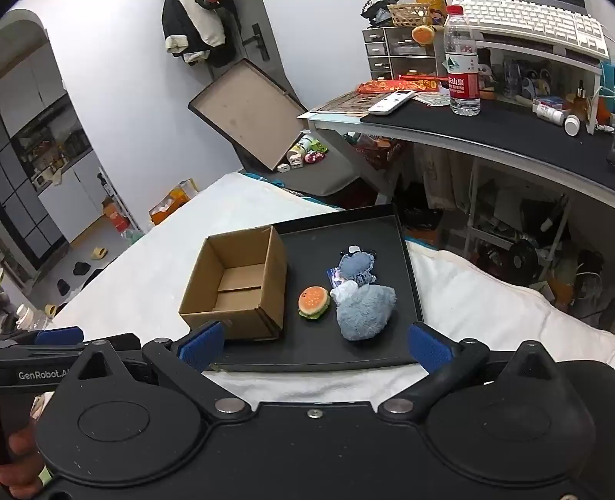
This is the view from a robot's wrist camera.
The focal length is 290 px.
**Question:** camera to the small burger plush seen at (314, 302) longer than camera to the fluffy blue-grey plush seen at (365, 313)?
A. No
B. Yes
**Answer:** B

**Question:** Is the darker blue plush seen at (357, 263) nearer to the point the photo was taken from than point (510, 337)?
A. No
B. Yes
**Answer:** A

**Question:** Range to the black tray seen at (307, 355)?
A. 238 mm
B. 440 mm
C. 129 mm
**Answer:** B

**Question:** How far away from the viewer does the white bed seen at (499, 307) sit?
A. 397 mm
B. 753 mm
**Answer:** A

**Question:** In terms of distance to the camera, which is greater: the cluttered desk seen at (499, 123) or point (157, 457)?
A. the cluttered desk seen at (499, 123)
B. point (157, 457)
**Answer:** A

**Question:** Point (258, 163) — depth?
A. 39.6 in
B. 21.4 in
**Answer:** A

